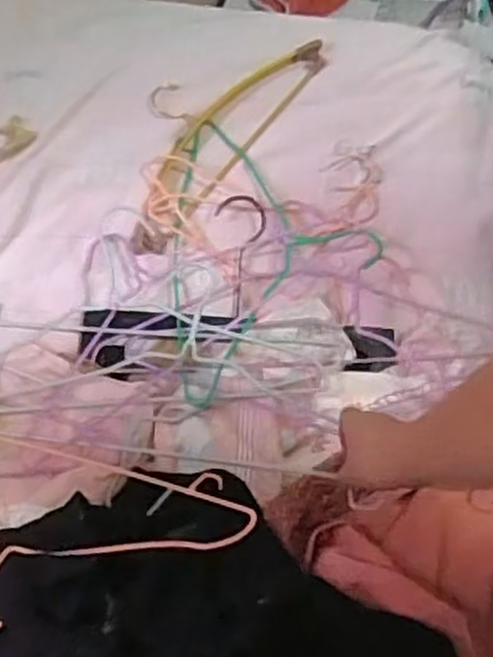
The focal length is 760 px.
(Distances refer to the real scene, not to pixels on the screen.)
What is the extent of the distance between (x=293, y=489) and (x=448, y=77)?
55.9cm

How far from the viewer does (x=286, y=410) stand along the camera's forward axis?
30.94 inches

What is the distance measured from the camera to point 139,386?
0.799 meters

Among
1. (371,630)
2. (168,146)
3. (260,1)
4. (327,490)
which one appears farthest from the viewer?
(260,1)

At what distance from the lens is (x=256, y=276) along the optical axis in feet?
2.833

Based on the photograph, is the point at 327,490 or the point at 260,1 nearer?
the point at 327,490

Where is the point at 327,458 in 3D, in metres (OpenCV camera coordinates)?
(0.078, 0.126, 0.765)

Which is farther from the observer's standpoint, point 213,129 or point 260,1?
point 260,1

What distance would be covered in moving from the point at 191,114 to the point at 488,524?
56.5cm

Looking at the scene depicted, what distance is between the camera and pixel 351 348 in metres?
0.838

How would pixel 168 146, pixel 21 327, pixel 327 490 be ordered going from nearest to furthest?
pixel 327 490, pixel 21 327, pixel 168 146

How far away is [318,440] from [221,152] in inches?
14.61

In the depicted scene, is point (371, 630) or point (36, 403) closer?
point (371, 630)

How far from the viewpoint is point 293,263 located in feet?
2.833

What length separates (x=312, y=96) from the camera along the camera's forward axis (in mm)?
946

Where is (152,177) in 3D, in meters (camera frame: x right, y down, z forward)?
(-0.113, -0.183, 0.899)

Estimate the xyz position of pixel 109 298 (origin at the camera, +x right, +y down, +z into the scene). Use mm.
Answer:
(-155, -34, 841)

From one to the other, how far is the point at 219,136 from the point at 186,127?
4.3 cm

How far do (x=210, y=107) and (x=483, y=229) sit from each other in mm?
360

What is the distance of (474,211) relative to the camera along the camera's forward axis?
924 mm

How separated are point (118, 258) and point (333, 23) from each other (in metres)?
0.425

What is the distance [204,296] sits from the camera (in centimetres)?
85.8

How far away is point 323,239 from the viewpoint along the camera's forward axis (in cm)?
86.4
